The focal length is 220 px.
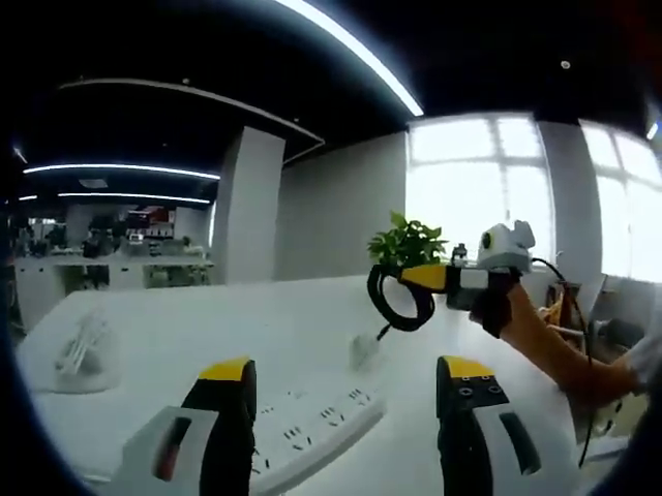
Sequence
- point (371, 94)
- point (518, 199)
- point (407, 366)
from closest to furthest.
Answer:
point (407, 366)
point (518, 199)
point (371, 94)

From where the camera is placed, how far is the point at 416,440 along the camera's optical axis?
15.3 cm

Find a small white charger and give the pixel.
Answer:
(363, 348)

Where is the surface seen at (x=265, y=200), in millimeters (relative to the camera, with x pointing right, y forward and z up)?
(-1127, 3043, 888)

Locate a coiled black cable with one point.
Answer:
(399, 302)

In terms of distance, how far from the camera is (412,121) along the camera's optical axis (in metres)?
2.324

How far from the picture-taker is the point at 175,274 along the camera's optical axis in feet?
9.226

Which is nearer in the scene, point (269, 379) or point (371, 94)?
point (269, 379)

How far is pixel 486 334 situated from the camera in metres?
0.443

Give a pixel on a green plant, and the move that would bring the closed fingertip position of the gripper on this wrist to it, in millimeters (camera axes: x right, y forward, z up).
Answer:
(407, 243), offset (282, 774, 123)

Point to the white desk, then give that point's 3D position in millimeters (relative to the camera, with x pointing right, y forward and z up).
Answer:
(259, 320), at (-192, 474, -141)

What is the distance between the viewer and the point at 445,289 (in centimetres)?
21.6

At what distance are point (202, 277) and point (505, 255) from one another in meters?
3.642

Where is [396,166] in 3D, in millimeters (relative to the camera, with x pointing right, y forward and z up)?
(683, 2459, 1152)

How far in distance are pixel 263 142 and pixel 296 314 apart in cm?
319.0

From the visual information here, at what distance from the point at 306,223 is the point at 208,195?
2736 mm

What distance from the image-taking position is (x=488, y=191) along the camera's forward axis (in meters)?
1.862

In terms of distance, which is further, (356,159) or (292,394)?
(356,159)

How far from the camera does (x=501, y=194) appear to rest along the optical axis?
1.777 metres

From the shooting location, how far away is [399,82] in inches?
59.85

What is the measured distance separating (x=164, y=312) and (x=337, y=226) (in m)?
2.648

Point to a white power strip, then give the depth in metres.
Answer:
[309,427], 0.153 metres
